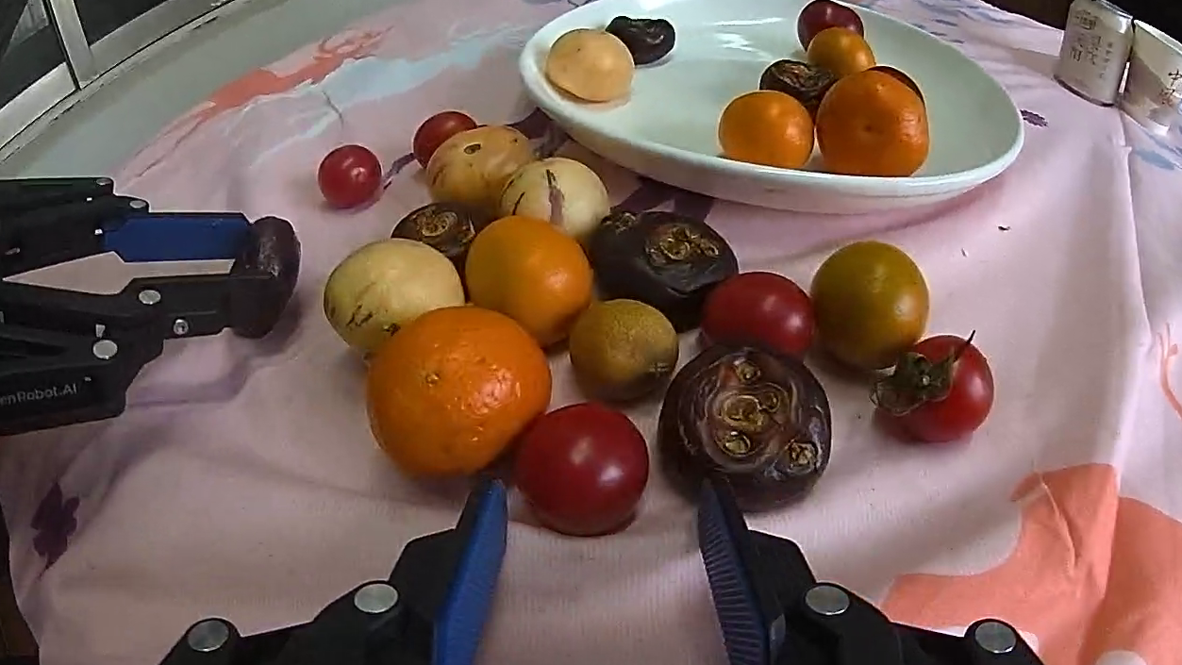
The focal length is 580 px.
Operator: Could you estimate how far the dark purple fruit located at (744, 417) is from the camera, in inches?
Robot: approx. 5 inches
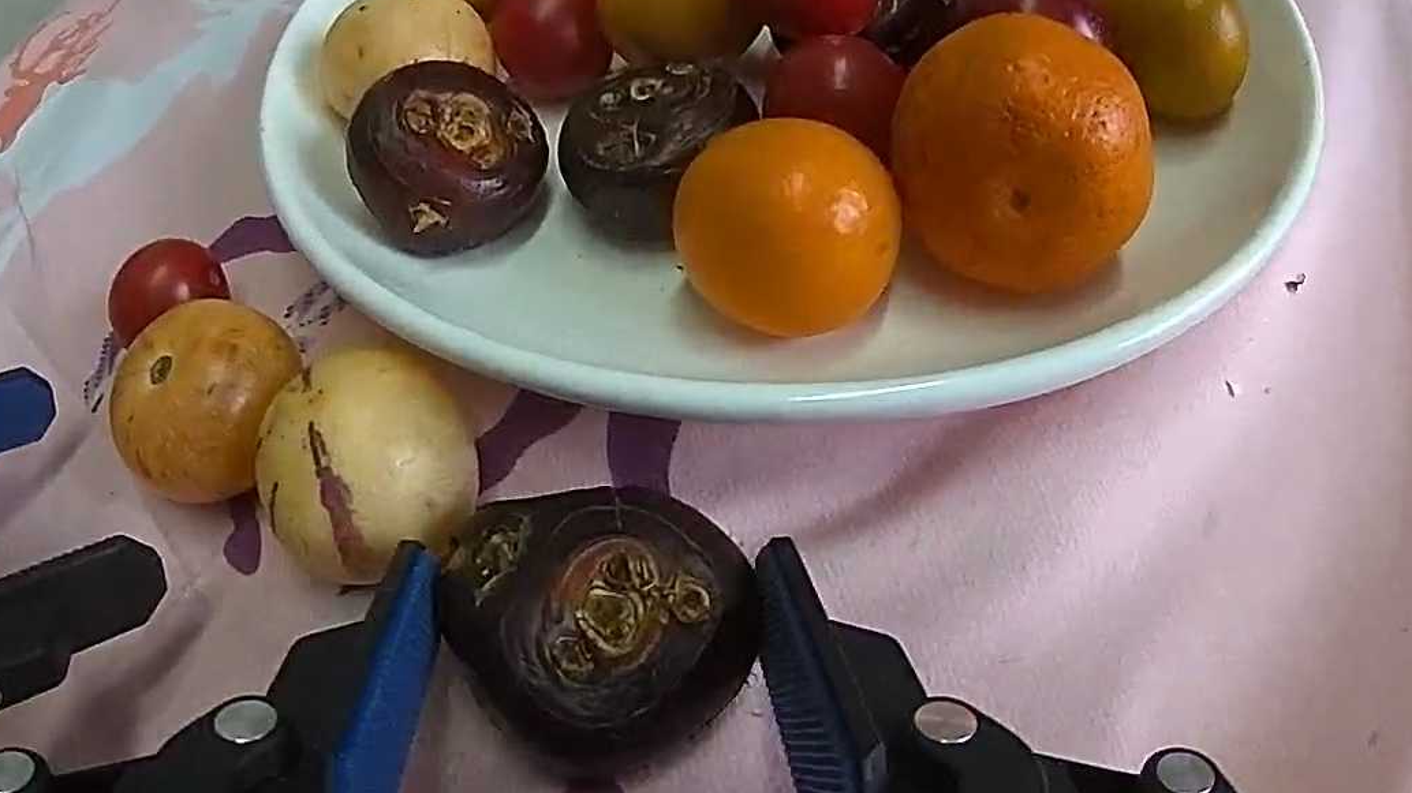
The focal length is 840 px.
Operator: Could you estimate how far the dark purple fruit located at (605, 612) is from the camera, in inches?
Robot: approx. 4 inches
